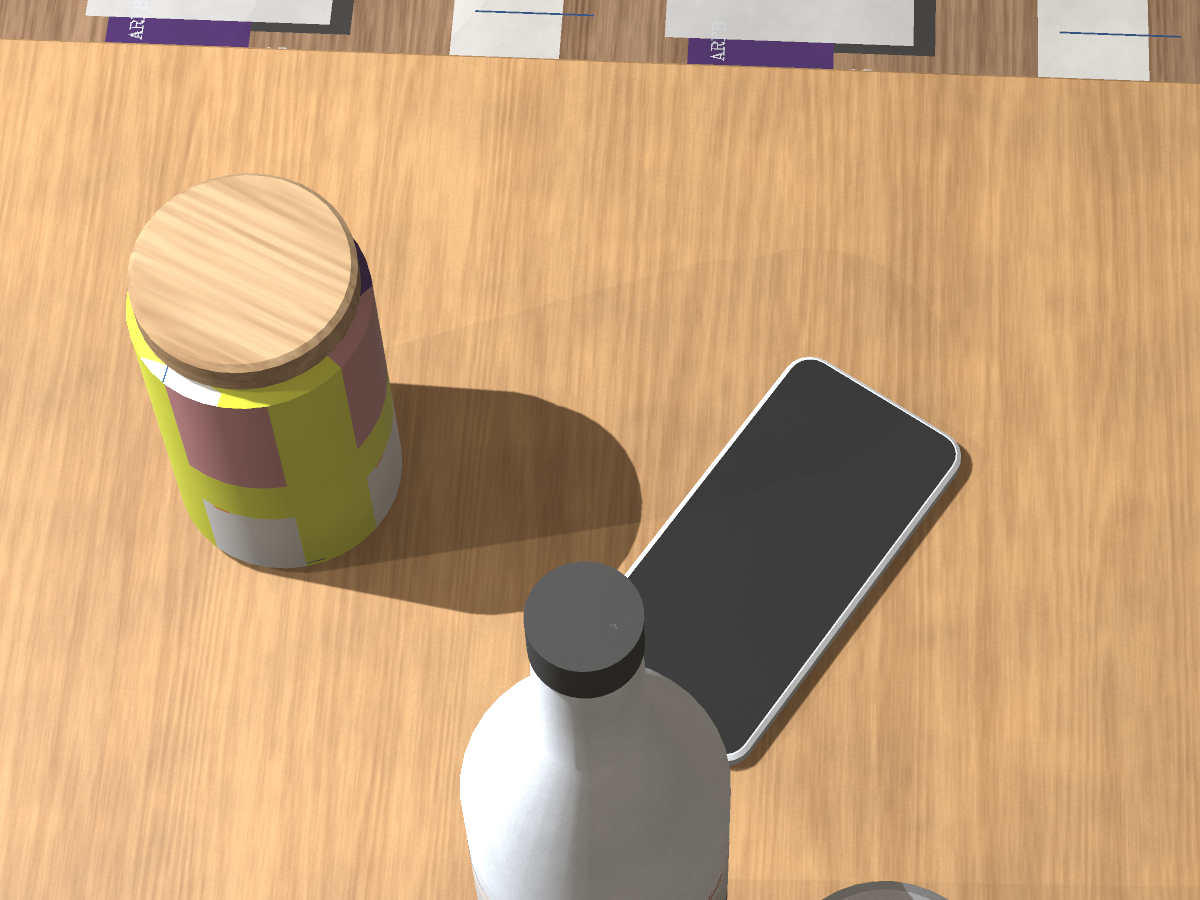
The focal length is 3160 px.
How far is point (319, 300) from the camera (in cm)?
100.3
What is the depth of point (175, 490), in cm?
113.8
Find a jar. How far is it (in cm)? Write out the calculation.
Location: (266, 368)
Edges: (150, 399), (382, 341)
Apparent span = √((382 − 150)² + (399 − 341)²) = 239 px
Actual span ≈ 7.8 cm
Depth = focal length × actual span / apparent span = 3160 × 7.8 / 239 = 103.1 cm
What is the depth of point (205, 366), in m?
0.99
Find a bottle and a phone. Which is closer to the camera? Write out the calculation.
Bottle: at (595, 762), depth ≈ 82.8 cm
Phone: at (785, 543), depth ≈ 111.4 cm
Compare the depths: 82.8 < 111.4
Closer to the camera: bottle
